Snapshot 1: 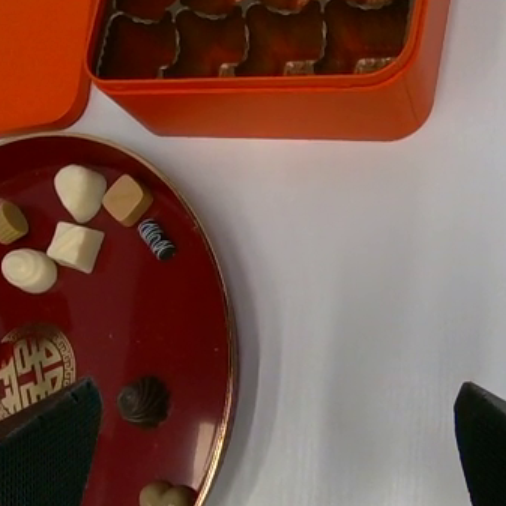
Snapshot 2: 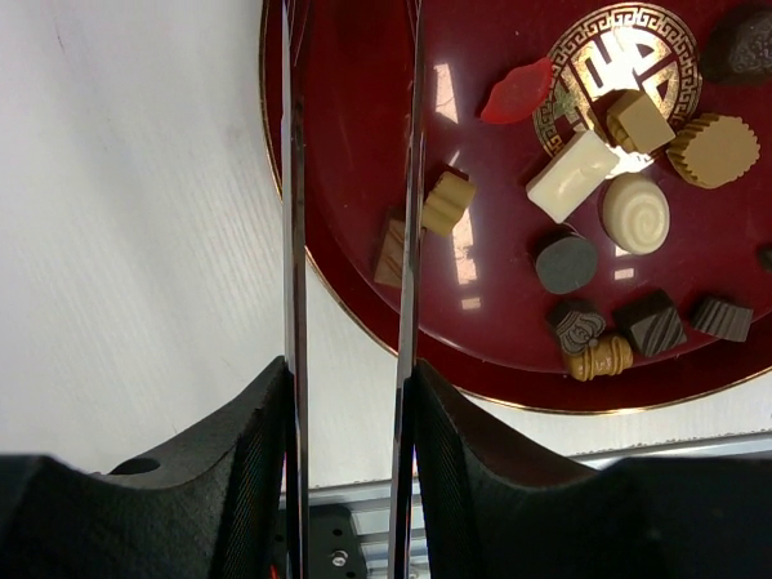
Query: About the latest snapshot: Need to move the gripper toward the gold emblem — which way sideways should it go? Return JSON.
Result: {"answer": "right"}
